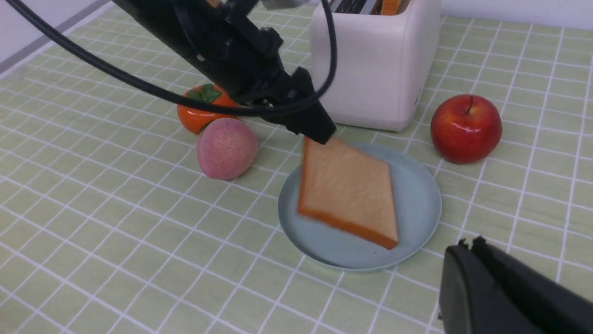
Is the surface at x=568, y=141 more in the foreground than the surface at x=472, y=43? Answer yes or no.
yes
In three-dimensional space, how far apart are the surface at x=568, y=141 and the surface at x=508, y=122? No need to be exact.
roughly 7 cm
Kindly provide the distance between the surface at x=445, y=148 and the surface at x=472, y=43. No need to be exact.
roughly 30 cm
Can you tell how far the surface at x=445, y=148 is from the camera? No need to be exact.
roughly 50 cm
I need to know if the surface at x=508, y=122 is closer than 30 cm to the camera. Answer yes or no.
no
